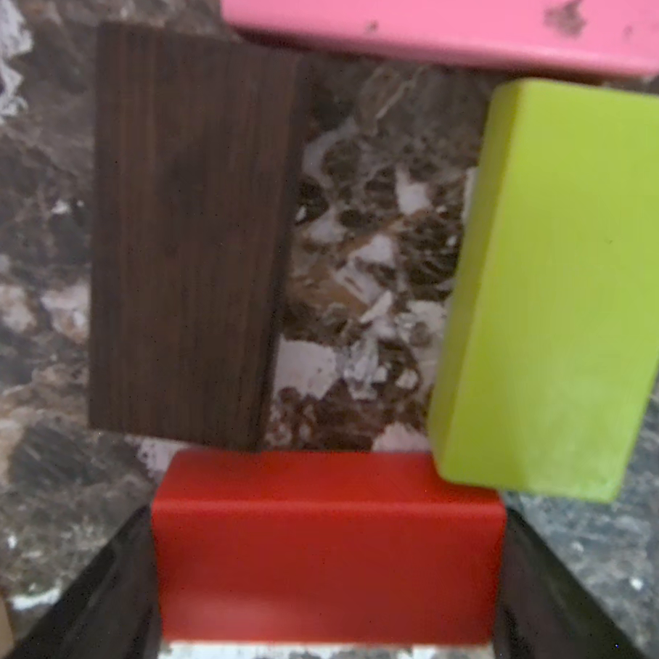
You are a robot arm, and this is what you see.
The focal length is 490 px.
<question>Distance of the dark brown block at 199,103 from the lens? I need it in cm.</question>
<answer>About 6.7 centimeters</answer>
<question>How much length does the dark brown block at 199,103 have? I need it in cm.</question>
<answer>About 5.8 centimeters</answer>
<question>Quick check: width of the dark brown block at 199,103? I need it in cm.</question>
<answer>About 2.9 centimeters</answer>
